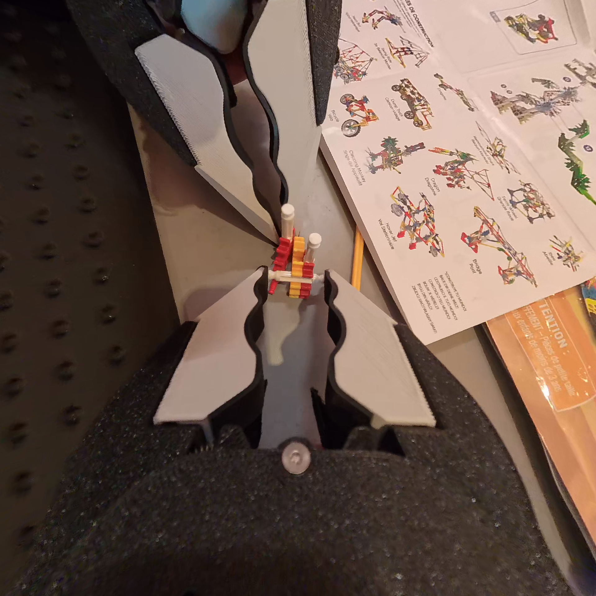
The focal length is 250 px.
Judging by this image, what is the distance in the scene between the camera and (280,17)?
0.091 metres

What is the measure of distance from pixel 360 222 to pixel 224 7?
11.4 cm

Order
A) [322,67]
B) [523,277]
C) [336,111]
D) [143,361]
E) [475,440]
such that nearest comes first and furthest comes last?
1. [475,440]
2. [322,67]
3. [143,361]
4. [523,277]
5. [336,111]

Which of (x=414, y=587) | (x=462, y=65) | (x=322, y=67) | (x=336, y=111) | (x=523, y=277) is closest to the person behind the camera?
(x=414, y=587)

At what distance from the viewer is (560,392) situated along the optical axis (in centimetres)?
14.1

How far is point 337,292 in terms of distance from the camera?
0.113 m

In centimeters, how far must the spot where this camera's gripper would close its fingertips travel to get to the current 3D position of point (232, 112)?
13.8

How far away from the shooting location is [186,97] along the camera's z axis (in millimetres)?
101

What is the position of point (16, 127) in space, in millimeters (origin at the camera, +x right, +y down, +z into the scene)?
(-164, -100, 146)

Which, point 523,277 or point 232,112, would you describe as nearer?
point 523,277

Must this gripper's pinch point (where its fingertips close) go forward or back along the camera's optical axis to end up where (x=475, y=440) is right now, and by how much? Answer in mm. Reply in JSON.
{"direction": "back", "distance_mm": 94}

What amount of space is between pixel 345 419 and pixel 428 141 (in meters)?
0.193

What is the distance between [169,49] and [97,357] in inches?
5.32

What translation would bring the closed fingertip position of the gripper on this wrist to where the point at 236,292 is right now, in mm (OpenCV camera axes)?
(-28, 13, -42)

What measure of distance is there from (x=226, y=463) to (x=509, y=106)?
0.303 metres

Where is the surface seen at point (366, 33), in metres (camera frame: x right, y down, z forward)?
(0.054, -0.209, 0.197)

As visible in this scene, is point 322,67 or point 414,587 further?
point 322,67

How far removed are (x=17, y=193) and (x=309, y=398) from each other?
19.9 cm

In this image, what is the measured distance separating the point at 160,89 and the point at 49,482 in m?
0.173

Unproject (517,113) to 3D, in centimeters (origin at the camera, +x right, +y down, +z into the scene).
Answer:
(17.4, -14.6, 19.9)

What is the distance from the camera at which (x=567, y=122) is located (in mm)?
196

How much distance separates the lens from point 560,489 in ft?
0.442

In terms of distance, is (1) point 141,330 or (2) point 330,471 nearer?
(2) point 330,471

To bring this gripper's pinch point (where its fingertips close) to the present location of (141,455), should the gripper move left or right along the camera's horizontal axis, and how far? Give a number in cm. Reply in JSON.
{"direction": "left", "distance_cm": 3.5}

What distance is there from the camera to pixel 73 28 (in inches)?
6.56

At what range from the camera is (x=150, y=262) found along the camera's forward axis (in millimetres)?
146

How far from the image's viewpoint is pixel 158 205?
0.165m
